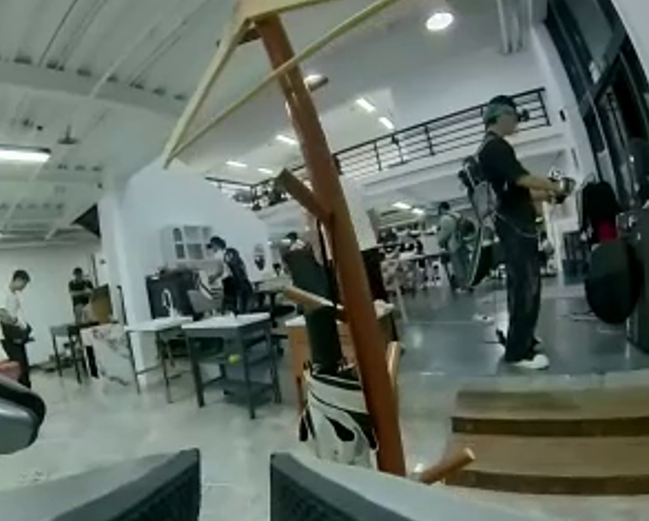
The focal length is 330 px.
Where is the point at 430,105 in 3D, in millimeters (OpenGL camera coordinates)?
(2091, 2912, -6254)

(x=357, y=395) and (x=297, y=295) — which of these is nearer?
(x=357, y=395)

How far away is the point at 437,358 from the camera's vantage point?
8.880 ft

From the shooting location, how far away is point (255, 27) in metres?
0.40

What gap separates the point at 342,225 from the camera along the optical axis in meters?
0.36

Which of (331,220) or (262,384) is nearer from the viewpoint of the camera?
(331,220)

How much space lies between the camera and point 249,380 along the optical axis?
233.0 centimetres

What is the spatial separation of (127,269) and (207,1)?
2.95m

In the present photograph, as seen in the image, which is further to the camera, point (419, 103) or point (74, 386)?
point (419, 103)

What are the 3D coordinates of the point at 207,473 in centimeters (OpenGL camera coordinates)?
(-60.9, -120.6, -157.3)

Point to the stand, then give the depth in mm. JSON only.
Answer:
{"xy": [335, 247], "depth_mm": 358}

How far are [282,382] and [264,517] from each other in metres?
1.64

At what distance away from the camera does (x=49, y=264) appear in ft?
12.59

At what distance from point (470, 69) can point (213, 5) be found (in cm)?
551.7

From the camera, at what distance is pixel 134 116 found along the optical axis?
2714mm

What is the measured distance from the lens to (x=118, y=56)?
1906mm

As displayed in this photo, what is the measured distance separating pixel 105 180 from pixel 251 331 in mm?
2827

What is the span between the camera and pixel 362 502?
0.07m
